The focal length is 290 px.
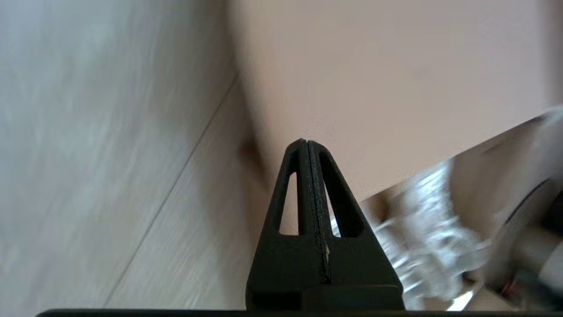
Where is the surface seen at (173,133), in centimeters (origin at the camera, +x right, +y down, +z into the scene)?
(-9.1, -2.5, 24.2)

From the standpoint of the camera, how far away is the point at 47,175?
0.670 ft

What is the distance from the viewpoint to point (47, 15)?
0.170m

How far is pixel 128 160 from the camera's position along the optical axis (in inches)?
9.07

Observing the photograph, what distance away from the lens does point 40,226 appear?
0.707ft

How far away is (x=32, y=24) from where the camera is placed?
168mm

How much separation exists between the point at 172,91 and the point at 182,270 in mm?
191

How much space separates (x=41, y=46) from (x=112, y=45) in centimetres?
3.9

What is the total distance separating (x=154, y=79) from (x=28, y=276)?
0.610 ft

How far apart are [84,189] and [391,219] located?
331 mm

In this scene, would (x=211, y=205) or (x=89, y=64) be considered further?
(x=211, y=205)

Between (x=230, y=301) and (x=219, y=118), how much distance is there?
0.805 feet

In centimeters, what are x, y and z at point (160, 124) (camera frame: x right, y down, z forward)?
(-9.8, -3.1, 23.3)

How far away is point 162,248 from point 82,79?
0.553 ft

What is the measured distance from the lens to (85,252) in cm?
24.2

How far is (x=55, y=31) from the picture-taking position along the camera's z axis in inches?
6.89

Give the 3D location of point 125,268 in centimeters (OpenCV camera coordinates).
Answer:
(-14.7, 10.0, 26.9)

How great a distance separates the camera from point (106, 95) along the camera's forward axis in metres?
0.203

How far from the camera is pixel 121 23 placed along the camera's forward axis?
0.625 ft

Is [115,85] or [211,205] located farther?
[211,205]
